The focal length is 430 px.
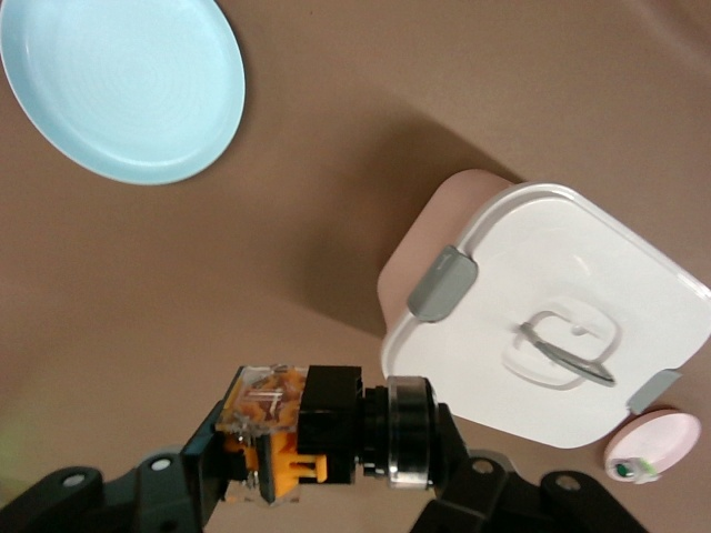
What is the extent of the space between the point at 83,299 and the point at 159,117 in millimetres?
219

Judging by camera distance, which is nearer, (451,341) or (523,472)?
(451,341)

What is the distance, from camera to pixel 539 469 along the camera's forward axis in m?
0.786

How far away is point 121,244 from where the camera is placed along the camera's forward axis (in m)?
0.442

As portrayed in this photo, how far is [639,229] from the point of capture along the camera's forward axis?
0.558m

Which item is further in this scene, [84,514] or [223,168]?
[223,168]

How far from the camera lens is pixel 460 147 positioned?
1.509 feet

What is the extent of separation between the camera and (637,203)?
53.8 cm

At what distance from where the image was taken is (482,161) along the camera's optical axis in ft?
1.549

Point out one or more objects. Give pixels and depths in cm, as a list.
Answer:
- orange switch [286, 464]: 12.2 cm
- blue plate [123, 90]: 37.4 cm

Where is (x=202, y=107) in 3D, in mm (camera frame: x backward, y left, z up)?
(-391, 143, 150)

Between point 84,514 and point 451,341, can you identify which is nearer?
point 84,514

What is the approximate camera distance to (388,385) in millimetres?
142

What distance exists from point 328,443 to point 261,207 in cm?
36.2

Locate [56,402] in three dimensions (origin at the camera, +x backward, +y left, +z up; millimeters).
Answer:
(-518, 368, -159)

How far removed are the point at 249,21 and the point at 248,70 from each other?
0.039m

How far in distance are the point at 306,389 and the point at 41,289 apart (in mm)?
446

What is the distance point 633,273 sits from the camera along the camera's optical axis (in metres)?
0.388
